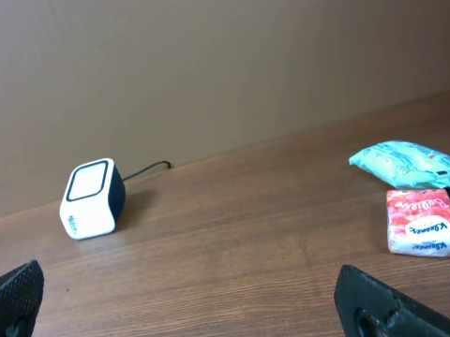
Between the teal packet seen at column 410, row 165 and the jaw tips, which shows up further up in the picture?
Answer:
the teal packet seen at column 410, row 165
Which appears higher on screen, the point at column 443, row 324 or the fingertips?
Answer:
the fingertips
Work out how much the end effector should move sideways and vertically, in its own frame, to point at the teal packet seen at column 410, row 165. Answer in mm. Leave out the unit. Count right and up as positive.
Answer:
+260, -75
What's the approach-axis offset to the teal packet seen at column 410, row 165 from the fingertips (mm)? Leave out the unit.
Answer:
257
